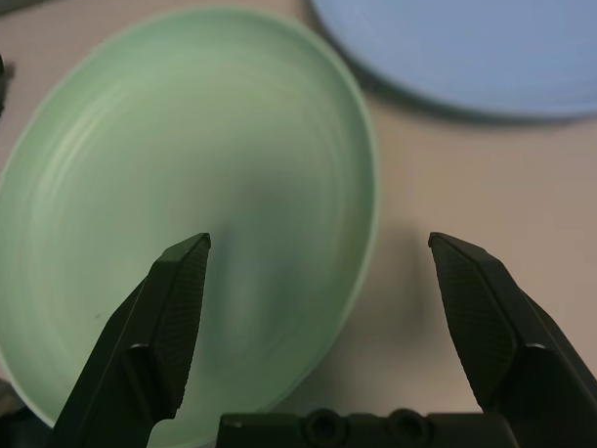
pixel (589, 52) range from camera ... 16.4 cm
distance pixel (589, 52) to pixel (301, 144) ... 12.8 cm
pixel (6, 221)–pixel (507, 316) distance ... 24.6 cm
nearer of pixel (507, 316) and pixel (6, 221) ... pixel (507, 316)
